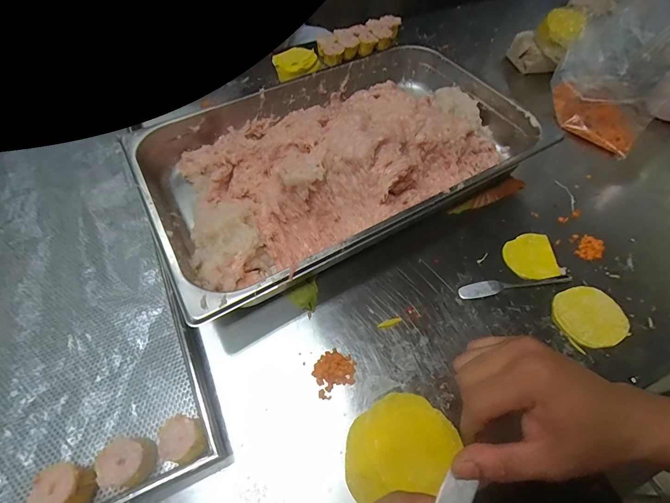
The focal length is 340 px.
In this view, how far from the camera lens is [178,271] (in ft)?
1.164

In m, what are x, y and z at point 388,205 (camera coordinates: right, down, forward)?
(0.063, -0.054, 0.409)

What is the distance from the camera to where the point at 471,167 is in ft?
1.560

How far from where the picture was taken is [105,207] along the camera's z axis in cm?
47.7

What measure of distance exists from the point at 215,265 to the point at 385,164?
229 mm

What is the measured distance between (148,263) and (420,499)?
1.271ft

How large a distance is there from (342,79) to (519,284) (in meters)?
0.423

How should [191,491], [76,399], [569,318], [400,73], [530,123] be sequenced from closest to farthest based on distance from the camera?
[191,491] → [76,399] → [569,318] → [530,123] → [400,73]

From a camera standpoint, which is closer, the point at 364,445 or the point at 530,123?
the point at 364,445

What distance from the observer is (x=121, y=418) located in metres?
0.346

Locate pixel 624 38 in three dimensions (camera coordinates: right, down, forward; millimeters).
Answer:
(399, -294, 475)

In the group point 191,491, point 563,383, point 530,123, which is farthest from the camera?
point 530,123

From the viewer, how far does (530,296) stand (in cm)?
41.3

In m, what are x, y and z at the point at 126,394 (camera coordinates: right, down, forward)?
(-0.217, 0.148, 0.359)

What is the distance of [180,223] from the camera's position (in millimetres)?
458

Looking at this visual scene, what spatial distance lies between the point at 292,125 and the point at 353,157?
111mm

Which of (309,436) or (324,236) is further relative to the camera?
(324,236)

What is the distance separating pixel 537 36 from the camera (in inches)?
24.91

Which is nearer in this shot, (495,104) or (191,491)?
(191,491)

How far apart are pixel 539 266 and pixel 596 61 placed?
1.325ft

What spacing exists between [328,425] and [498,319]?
22.2 cm

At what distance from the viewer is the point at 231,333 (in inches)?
16.31

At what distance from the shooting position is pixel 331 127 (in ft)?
1.464
